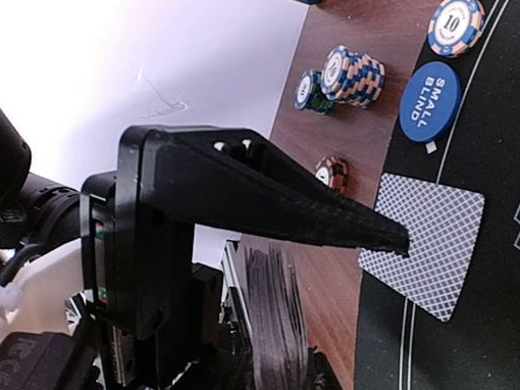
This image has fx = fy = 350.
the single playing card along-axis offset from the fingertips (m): 0.079
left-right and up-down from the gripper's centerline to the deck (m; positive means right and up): (-0.002, +0.017)
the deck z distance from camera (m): 0.088
